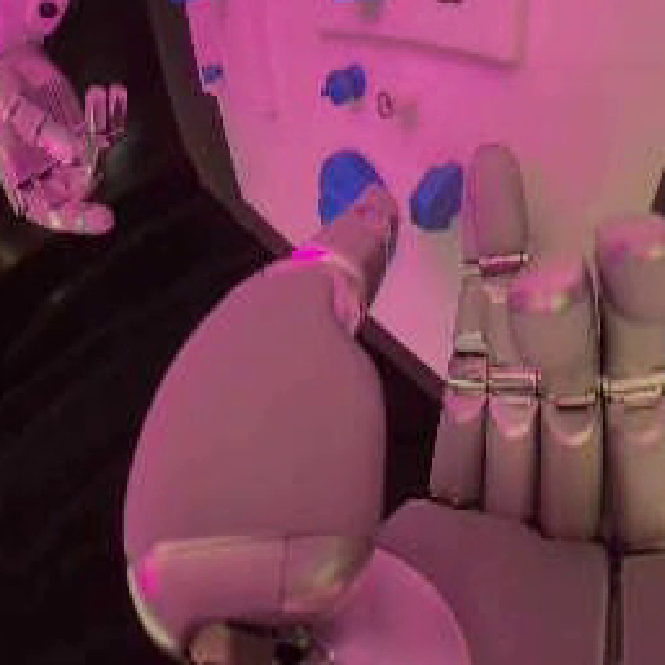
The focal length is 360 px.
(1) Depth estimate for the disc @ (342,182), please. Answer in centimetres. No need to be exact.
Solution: Somewhere near 18 cm.
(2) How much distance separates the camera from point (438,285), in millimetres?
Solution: I'd say 179 mm.
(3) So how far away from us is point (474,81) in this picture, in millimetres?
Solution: I'd estimate 102 mm.
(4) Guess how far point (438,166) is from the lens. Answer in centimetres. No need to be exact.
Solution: It's 12 cm away.
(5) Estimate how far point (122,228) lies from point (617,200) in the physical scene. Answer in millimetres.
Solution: It's about 1433 mm.
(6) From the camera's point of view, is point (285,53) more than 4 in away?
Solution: yes
